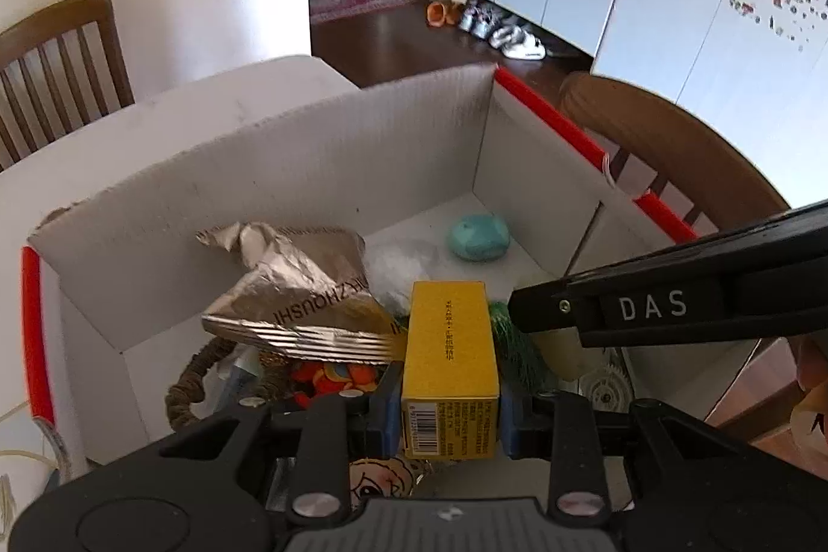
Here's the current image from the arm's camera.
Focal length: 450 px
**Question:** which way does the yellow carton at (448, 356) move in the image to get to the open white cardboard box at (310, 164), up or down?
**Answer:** Up.

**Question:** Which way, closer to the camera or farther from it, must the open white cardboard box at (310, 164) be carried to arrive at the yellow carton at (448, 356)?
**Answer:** Closer.

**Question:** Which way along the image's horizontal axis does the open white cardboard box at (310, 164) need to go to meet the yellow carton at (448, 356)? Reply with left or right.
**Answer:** Right.

